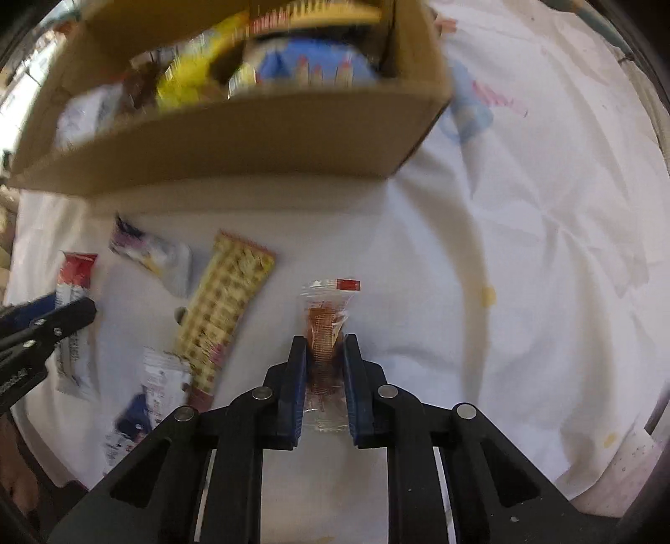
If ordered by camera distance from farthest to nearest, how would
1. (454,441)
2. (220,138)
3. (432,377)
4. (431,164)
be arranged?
(431,164)
(432,377)
(220,138)
(454,441)

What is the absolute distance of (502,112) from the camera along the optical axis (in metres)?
0.135

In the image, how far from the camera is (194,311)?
12.6 centimetres

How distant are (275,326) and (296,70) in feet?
0.420

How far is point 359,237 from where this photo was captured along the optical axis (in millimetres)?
134

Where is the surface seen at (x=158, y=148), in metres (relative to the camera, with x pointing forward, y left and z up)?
(0.094, 0.080, 0.063)

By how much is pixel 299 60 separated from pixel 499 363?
186mm

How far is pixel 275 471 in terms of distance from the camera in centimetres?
11.1

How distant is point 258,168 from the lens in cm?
13.6

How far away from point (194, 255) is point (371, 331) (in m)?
0.107

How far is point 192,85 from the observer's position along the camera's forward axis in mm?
98

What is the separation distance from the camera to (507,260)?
4.72 inches

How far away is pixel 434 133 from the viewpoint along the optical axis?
0.467 feet

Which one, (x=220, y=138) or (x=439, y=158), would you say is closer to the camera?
(x=220, y=138)

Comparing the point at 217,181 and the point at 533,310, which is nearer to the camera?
the point at 533,310

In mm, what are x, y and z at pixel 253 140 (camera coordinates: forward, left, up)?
(99, 32, 60)

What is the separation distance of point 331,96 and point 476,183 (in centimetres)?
11.2
